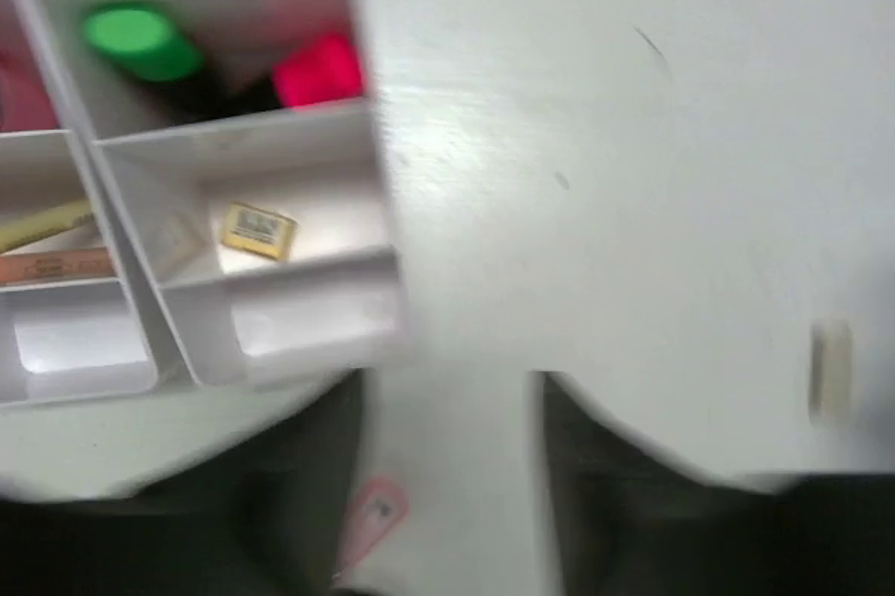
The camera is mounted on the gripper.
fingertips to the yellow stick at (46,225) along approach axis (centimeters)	10.8
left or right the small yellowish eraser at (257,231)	left
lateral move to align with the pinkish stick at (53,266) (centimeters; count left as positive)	17.3
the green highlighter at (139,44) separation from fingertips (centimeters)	16.0
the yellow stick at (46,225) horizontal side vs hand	left
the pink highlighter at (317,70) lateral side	left
